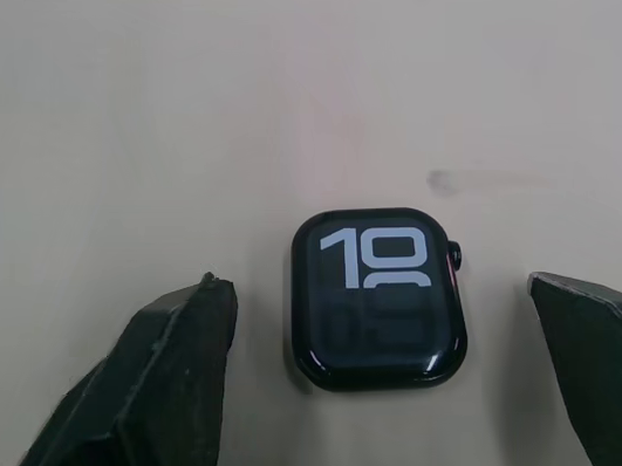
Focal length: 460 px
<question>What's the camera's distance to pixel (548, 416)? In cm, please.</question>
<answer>8.6 cm</answer>
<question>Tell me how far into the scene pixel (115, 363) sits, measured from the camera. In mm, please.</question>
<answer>63 mm</answer>
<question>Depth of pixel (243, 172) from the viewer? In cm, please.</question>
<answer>11.8 cm</answer>
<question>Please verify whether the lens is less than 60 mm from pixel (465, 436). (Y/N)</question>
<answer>N</answer>
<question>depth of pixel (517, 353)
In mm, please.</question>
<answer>92 mm</answer>
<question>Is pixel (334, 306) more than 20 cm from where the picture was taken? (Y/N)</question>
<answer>N</answer>
